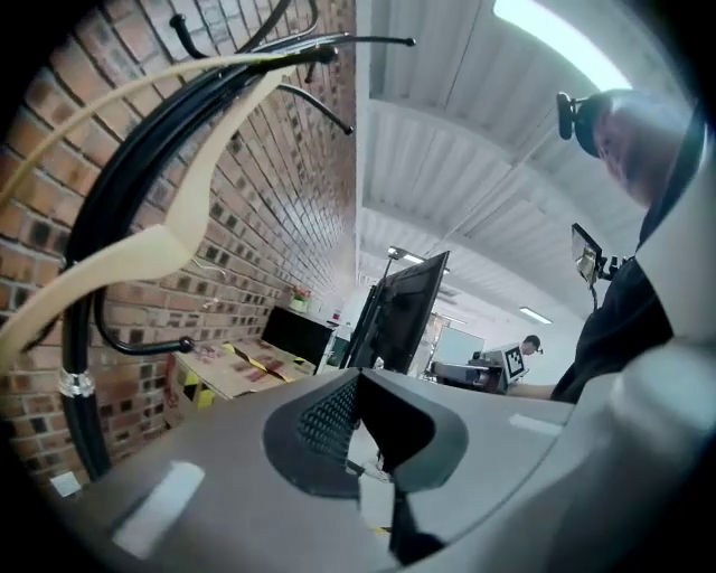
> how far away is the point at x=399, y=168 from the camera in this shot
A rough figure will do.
The depth is 1.7 metres.
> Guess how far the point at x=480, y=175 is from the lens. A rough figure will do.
I'd say 1.4 metres.
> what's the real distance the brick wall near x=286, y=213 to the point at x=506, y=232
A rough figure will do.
Best guess: 2.7 metres.
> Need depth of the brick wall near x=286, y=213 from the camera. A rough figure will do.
Maybe 0.8 metres.
